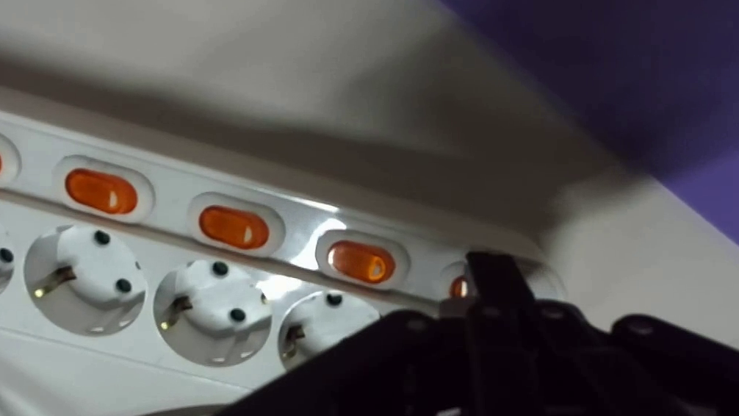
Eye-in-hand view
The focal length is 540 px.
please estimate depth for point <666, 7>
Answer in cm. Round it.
18 cm
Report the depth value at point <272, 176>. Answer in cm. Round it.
18 cm
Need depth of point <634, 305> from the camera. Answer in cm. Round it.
21 cm
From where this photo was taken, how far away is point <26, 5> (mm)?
194 mm
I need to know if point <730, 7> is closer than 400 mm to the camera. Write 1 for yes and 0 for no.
1
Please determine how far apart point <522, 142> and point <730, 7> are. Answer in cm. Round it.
8 cm
